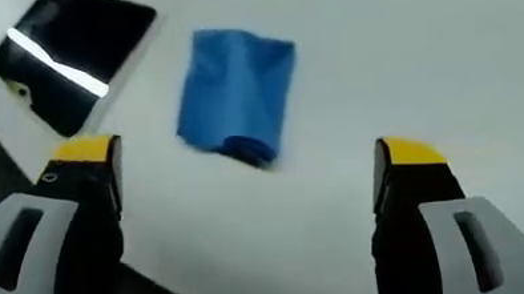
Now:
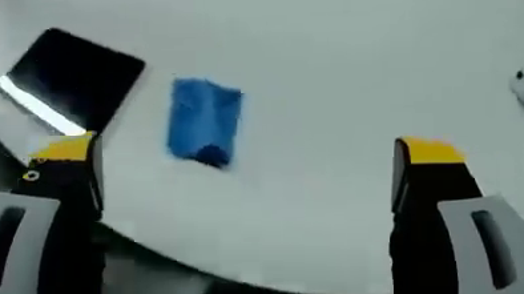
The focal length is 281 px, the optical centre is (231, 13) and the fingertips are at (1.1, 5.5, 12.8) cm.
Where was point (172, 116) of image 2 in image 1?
[186, 88]
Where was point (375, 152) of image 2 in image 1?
[464, 119]
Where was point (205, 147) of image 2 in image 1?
[234, 137]
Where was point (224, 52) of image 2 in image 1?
out of view
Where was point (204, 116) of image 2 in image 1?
[233, 83]
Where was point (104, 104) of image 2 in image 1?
[106, 64]
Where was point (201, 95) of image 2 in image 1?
[229, 51]
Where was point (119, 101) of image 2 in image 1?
[122, 60]
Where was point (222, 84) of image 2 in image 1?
[262, 35]
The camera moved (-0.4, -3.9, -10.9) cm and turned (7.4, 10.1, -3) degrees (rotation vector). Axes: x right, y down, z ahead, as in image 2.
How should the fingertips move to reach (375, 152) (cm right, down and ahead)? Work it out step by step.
In image 1: (464, 119)
Lens distortion: too large to triangulate
Depth by eye ≈ 25.9 cm
Right of the camera ≈ 16.2 cm
Down from the camera ≈ 15.7 cm
From the fingertips = (right, down, depth) − fingertips = (16.2, 15.7, 25.9) − (1.1, 5.5, 12.8) = (15.1, 10.2, 13.1) cm
Between the fingers? no
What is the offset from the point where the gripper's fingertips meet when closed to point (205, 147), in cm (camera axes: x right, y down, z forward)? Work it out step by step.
In image 1: (234, 137)
Lens distortion: too large to triangulate
Depth by eye ≈ 25.7 cm
Right of the camera ≈ -2.6 cm
Down from the camera ≈ 13.3 cm
From the fingertips = (right, down, depth) − fingertips = (-2.6, 13.3, 25.7) − (1.1, 5.5, 12.8) = (-3.7, 7.8, 12.9) cm
Between the fingers? no
